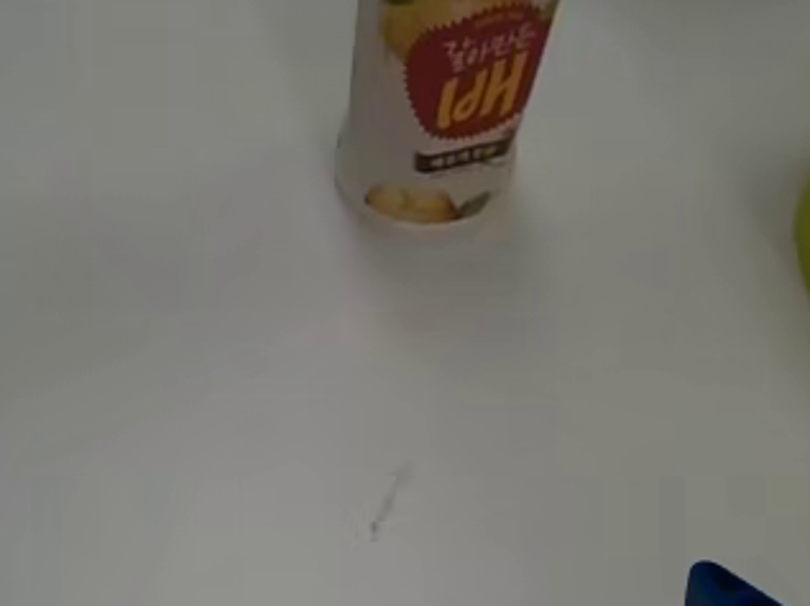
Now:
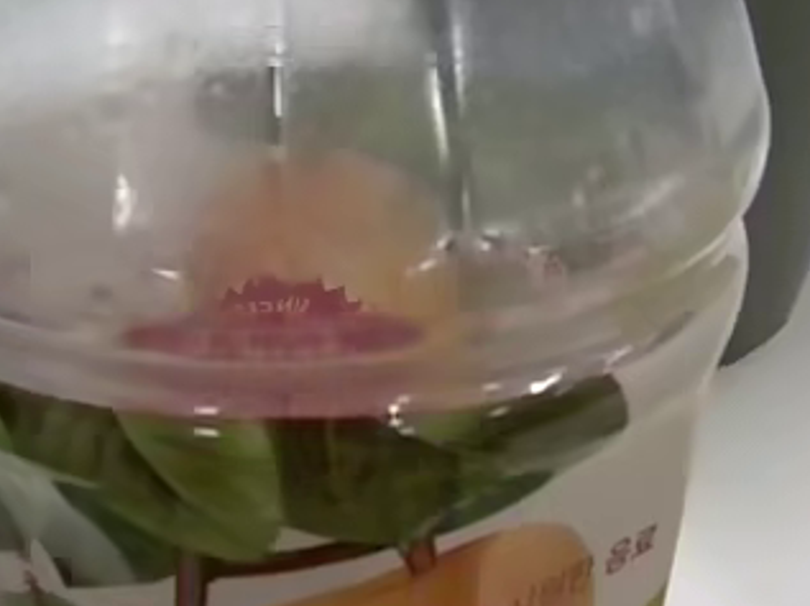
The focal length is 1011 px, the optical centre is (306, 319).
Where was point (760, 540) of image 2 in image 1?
[675, 29]
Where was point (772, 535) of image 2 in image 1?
[685, 28]
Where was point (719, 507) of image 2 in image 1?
[654, 3]
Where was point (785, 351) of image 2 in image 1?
out of view
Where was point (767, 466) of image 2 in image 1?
out of view
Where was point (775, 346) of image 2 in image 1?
out of view
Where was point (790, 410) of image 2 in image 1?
out of view
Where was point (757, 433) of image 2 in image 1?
out of view
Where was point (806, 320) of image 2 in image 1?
out of view
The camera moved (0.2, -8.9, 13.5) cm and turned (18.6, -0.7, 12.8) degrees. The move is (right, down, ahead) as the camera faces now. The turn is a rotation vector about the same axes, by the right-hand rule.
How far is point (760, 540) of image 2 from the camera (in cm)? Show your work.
Same point in image 1: (675, 29)
Lens distortion: small
Corrected for the turn = (675, 29) rotated by (-18.6, 0.7, -12.8) degrees = (636, 290)
Shift in y = 290 - 540 = -250 px
Pixels from centre = 290 - 319 = -29 px
Depth = (focal length × move down - pixels from centre × move ahead) / shift = (1011 × (-8.9) - (-29) × 13.5) / (-250) = (-8997.9 - (-391.5)) / (-250) = -8606.4 / (-250) = 34.4 cm
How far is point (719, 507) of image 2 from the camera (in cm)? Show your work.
Same point in image 1: (654, 3)
Lens distortion: small
Corrected for the turn = (654, 3) rotated by (-18.6, 0.7, -12.8) degrees = (609, 272)
Shift in y = 272 - 507 = -235 px
Pixels from centre = 272 - 319 = -47 px
Depth = (focal length × move down - pixels from centre × move ahead) / shift = (1011 × (-8.9) - (-47) × 13.5) / (-235) = (-8997.9 - (-634.5)) / (-235) = -8363.4 / (-235) = 35.6 cm
